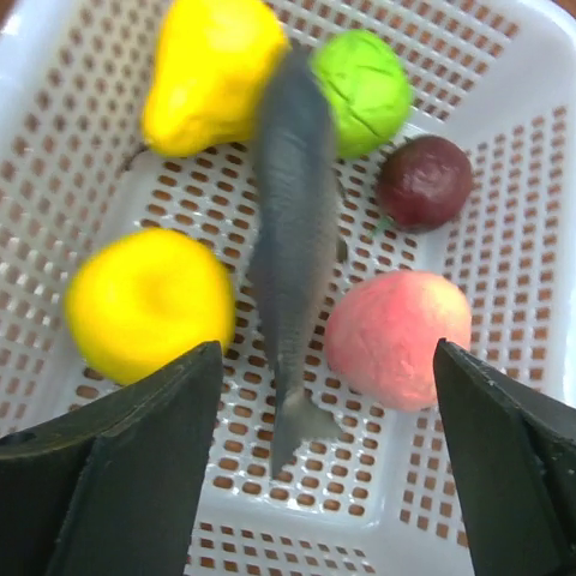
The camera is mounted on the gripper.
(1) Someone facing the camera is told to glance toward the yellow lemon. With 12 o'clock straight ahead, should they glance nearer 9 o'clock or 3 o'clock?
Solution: 3 o'clock
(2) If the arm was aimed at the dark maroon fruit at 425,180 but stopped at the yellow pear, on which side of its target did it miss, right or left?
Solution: left
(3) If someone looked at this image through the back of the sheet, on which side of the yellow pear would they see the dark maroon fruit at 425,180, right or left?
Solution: left
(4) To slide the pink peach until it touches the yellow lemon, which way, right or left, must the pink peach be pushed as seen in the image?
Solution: left
